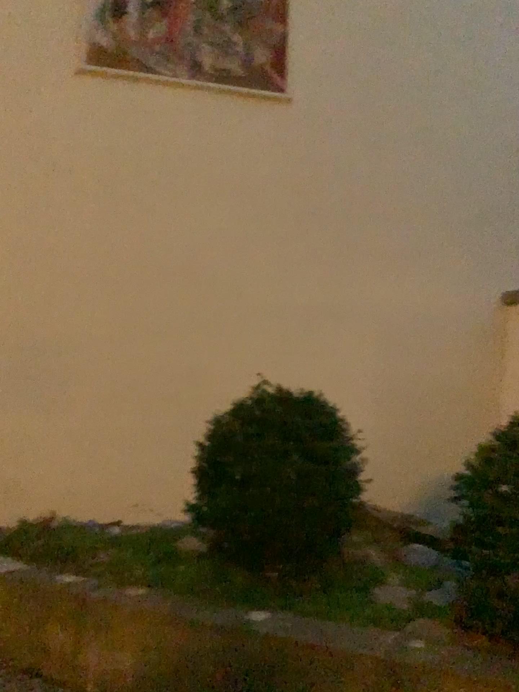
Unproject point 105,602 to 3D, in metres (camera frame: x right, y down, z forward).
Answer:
(-0.79, 1.37, 2.99)

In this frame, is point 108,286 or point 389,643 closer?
point 389,643

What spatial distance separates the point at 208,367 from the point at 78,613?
2.20 m

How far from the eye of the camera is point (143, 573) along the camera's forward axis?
3.13 meters

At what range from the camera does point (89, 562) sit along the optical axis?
3.39m

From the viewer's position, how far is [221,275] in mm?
4902

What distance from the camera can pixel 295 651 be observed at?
2.43 m

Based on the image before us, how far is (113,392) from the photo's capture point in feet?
15.2

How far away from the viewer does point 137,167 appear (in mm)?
4781

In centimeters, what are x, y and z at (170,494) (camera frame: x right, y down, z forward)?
(-71, 126, 466)

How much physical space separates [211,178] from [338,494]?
305cm

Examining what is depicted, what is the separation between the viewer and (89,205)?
4668mm

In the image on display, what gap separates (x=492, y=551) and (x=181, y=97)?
416 centimetres

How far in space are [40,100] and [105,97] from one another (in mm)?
506

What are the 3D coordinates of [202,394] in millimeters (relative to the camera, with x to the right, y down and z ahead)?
(-462, 466, 4809)

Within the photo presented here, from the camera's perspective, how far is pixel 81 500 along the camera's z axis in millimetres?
4500

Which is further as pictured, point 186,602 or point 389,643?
point 186,602

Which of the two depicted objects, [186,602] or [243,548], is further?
[243,548]

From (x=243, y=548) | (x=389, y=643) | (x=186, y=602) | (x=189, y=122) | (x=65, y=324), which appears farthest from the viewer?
(x=189, y=122)

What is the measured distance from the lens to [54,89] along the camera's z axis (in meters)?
4.66

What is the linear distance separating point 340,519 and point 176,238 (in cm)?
280

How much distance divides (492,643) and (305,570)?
3.12 ft

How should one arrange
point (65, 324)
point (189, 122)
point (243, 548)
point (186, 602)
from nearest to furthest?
point (186, 602)
point (243, 548)
point (65, 324)
point (189, 122)
